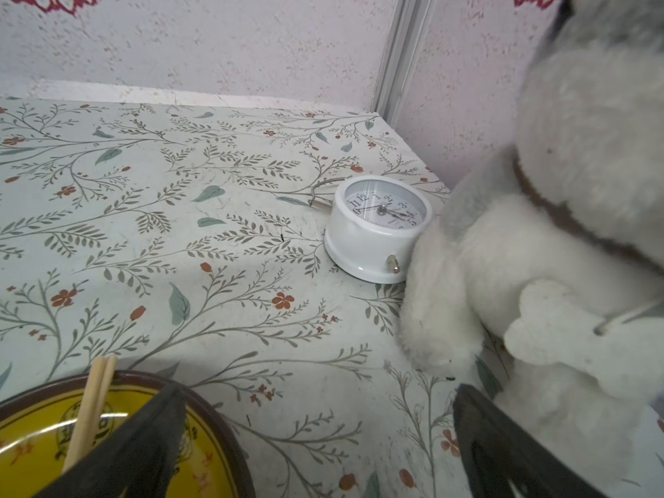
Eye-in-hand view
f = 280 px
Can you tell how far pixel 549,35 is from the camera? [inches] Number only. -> 4.0
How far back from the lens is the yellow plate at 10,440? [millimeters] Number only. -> 116
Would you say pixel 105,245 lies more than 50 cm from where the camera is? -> no
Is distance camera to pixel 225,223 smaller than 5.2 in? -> no
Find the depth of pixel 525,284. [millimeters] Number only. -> 129
